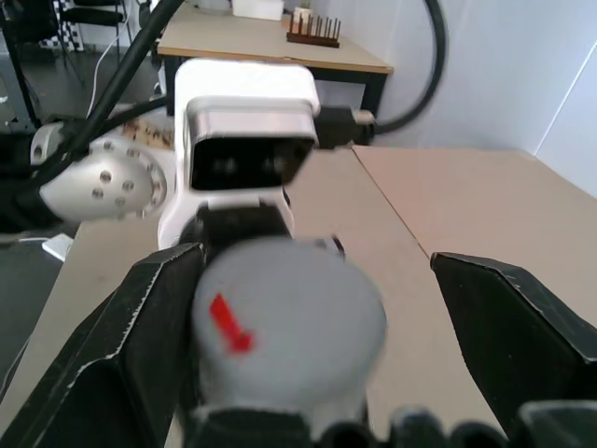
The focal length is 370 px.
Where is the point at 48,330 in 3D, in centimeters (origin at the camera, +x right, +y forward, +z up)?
(-19.2, 28.6, -8.4)

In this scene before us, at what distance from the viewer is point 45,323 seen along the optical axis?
0.291 meters

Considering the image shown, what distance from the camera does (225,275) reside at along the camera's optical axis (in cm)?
9.3

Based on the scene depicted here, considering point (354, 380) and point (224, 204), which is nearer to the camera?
point (354, 380)

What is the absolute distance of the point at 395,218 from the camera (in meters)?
0.496

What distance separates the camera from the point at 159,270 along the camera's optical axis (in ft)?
0.237

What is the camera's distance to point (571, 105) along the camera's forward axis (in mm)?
669

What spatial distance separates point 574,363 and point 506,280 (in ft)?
0.060

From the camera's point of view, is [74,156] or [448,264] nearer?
[448,264]

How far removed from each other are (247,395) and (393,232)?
16.45 inches

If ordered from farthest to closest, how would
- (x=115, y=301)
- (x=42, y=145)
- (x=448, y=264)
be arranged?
(x=42, y=145) → (x=448, y=264) → (x=115, y=301)

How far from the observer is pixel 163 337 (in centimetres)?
6.9

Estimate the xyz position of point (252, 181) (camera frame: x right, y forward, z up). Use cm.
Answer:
(-1.5, 13.7, 1.6)

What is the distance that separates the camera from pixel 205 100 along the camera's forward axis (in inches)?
4.12

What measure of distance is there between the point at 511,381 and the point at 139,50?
0.147 metres

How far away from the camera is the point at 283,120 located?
11.0cm

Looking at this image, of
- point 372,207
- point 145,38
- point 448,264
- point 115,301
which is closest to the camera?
point 115,301

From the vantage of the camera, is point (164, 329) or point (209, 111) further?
point (209, 111)

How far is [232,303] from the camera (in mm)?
87

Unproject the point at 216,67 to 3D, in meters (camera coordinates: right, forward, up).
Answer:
(-0.024, 0.112, 0.048)

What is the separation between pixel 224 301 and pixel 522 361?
0.203 feet

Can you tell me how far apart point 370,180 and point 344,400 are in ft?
1.701
